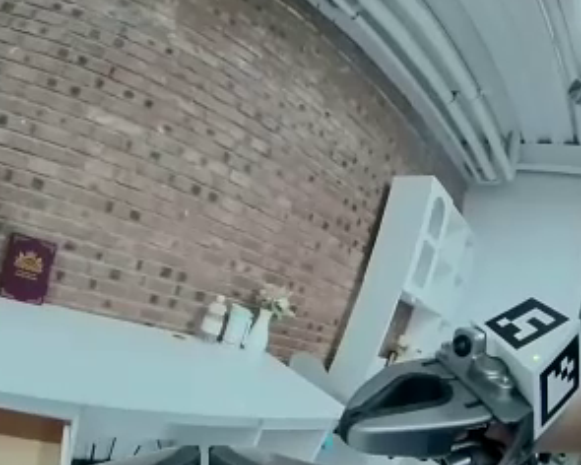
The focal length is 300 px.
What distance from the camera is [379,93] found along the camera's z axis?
189.2cm

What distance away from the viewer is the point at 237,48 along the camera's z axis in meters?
1.239

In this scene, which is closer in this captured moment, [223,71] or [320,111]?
[223,71]

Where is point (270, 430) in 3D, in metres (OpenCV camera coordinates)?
(-0.034, 0.687, 0.910)

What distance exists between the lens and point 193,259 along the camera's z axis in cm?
114.7

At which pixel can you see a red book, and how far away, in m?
(28,266), 0.703 m

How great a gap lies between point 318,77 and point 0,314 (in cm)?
169.0

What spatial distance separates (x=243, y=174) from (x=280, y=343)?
85.9 cm

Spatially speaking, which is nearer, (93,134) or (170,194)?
(93,134)

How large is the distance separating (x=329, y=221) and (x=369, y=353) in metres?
0.732

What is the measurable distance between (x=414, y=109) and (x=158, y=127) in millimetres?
1837

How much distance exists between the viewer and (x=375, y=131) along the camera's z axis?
186.5 centimetres

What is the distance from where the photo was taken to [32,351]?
0.460m

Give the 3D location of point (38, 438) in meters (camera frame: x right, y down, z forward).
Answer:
(-0.547, 0.453, 0.401)

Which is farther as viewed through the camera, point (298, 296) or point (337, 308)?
point (337, 308)

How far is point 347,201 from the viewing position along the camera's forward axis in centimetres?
172.2

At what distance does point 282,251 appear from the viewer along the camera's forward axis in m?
1.444

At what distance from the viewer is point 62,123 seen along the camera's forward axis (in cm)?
80.6
